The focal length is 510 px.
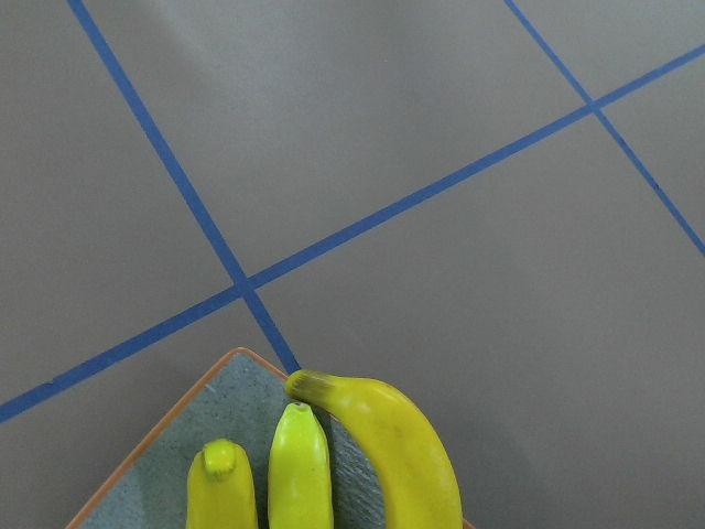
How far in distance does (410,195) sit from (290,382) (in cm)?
21.0

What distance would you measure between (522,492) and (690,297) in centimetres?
25.3

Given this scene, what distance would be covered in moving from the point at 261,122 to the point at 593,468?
1.231 feet

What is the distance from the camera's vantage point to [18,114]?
0.366m

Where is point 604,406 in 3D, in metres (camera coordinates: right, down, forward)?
(0.202, 0.112, 0.410)

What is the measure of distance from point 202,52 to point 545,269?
0.342m

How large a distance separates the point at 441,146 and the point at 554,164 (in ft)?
0.379

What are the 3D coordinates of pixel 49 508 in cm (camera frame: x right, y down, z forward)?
(-17.5, 14.0, 29.4)

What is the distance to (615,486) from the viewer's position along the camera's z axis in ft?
1.278

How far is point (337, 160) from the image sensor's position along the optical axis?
42.3 centimetres

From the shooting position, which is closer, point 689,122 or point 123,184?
point 123,184

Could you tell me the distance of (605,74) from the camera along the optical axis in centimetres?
54.4

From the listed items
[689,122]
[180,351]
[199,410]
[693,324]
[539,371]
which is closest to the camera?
[199,410]

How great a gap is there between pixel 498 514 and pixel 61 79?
451mm

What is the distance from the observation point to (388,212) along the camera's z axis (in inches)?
16.49

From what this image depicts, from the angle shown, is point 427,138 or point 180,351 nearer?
point 180,351

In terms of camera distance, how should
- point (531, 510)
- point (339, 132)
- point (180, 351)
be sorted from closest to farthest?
point (180, 351) → point (531, 510) → point (339, 132)

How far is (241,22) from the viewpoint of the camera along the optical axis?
44.4 cm

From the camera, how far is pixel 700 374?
0.445 m

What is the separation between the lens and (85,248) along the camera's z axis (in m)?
0.348

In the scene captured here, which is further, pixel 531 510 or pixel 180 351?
pixel 531 510

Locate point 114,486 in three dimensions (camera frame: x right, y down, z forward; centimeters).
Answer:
(-12.0, 11.0, 25.6)

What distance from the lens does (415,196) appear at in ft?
1.413
